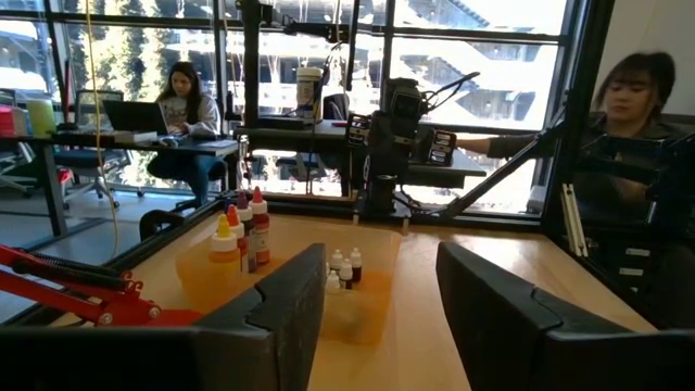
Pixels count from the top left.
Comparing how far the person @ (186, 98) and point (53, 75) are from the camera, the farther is point (53, 75).
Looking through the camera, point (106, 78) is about 3.1 meters away.
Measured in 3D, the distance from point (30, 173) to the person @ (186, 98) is 1.9 meters.
